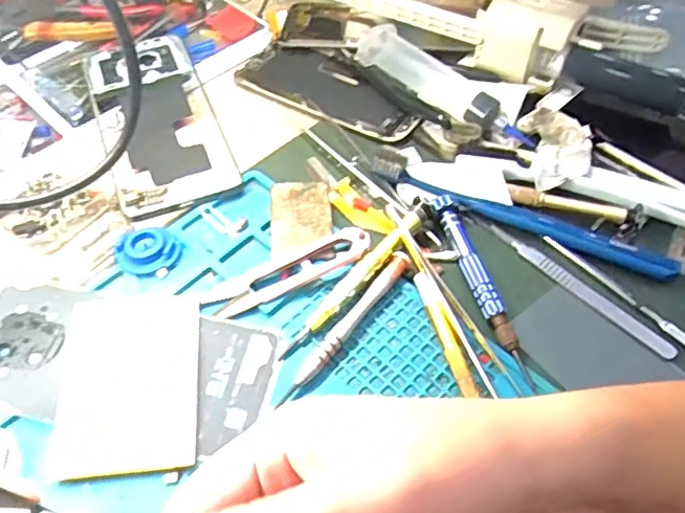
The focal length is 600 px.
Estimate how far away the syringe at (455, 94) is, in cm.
42.2
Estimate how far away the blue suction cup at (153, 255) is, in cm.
34.7
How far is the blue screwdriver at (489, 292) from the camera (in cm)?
33.1
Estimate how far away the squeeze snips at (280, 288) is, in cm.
33.6
